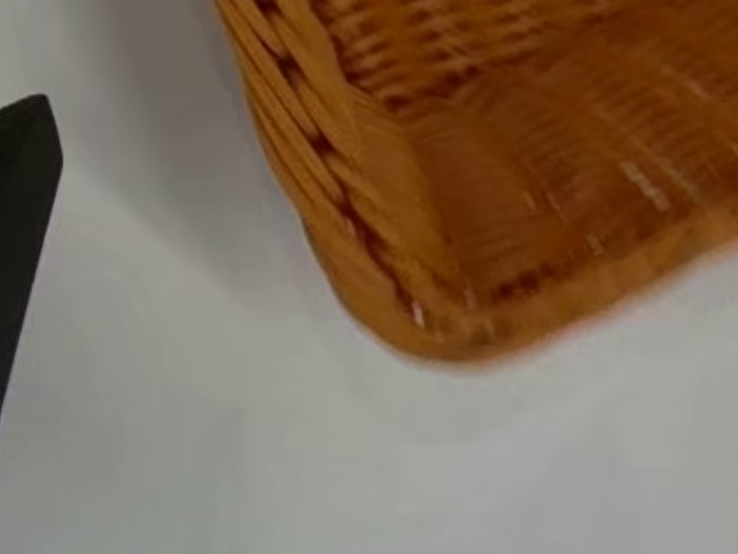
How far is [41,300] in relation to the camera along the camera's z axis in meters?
0.288

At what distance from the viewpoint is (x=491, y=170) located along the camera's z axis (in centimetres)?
29.0

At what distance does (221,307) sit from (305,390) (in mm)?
35

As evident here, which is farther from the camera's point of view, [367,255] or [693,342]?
[693,342]

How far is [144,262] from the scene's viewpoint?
11.61 inches

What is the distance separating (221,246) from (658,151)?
0.116 meters

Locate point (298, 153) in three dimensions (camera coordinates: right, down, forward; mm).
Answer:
(-15, -27, 242)

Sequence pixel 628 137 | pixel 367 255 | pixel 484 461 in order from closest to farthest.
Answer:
pixel 367 255 < pixel 628 137 < pixel 484 461

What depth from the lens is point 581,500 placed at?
0.362 m

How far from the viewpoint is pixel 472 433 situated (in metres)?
0.342

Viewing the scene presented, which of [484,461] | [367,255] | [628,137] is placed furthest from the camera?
[484,461]

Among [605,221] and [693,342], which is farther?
[693,342]

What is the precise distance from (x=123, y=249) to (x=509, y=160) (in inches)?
3.99

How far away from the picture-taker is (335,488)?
32.9 cm

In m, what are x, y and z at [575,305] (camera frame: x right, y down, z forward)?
(0.047, 0.006, 0.257)

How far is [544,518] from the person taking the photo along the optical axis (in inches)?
14.09

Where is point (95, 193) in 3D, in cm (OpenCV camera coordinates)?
(-6.8, -2.1, 28.7)

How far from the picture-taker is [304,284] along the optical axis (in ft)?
1.024

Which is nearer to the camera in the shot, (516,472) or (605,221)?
(605,221)

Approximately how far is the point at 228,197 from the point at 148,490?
0.081 metres

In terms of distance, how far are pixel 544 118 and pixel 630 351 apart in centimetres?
9.2

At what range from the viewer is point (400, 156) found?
0.289m

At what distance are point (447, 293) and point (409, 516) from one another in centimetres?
11.0
